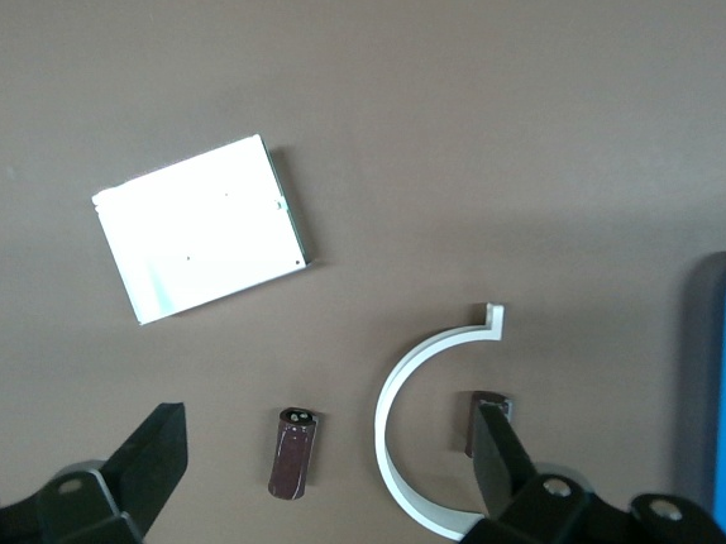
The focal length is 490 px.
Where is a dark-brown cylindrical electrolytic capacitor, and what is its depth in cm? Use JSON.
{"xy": [296, 423], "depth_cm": 37.3}
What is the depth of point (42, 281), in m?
0.39
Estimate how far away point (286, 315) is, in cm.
38.9
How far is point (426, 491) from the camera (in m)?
0.40
